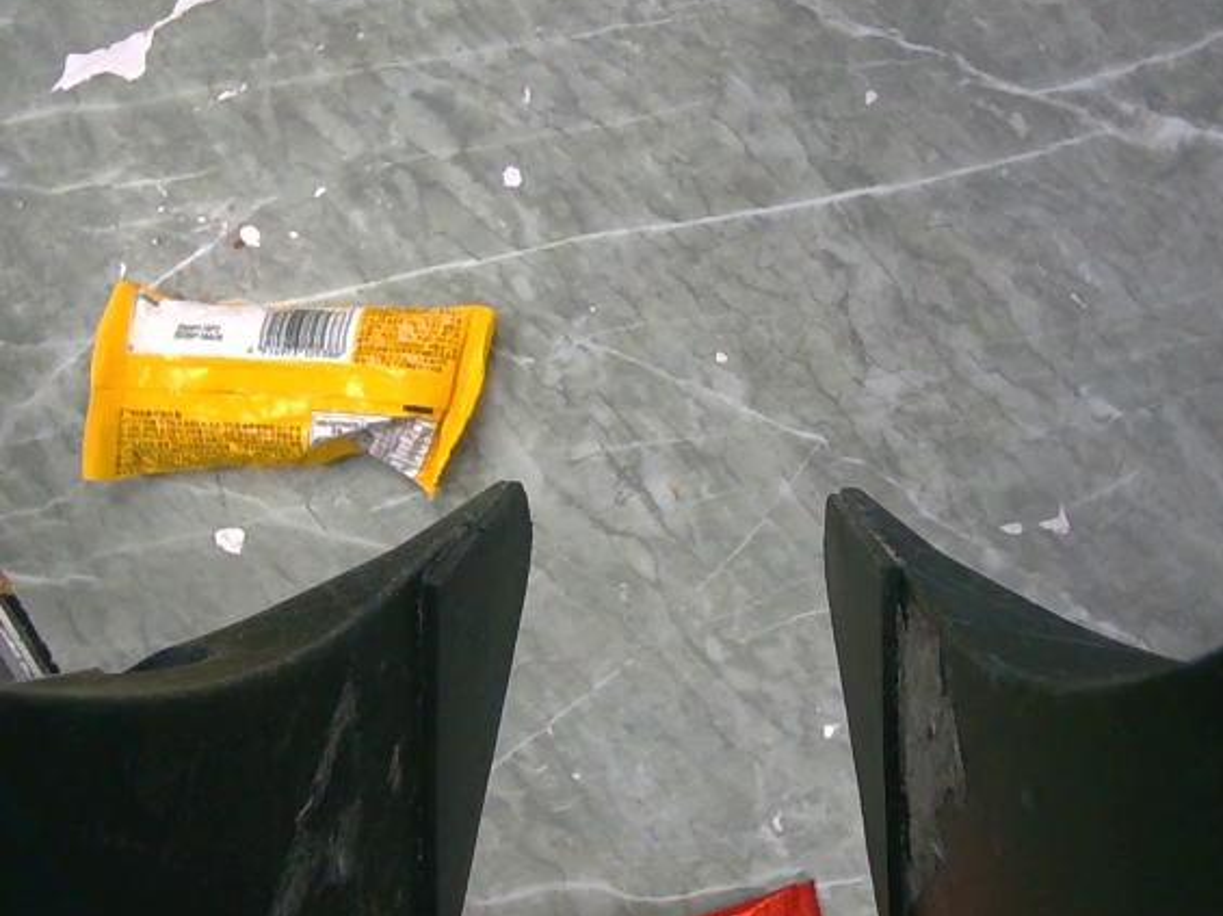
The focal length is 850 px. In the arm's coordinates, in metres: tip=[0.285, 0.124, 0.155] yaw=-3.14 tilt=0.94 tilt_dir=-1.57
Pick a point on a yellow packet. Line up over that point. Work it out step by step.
Yellow packet: pixel (200, 384)
Where the gripper would land: (697, 473)
Gap right in the picture ≈ -0.162 m
Gap up in the picture ≈ 0.027 m
Picture right, in the arm's axes = (cos(yaw), sin(yaw)) = (cos(-3.14), sin(-3.14)) = (-1.000, -0.002)
Picture up, in the arm's axes = (-sin(yaw), cos(yaw)) = (0.002, -1.000)
Move = gap right × picture right + gap up × picture up = -0.162 × (-1.000, -0.002) + 0.027 × (0.002, -1.000) = (0.162, -0.027) m
Target = tip + move = (0.285, 0.124) + (0.162, -0.027) = (0.447, 0.097) m
Distance to move = √(0.162² + (-0.027)²) = 0.164 m
Already lined up (within 0.02 m)? 0.164 ≥ 0.02, so no
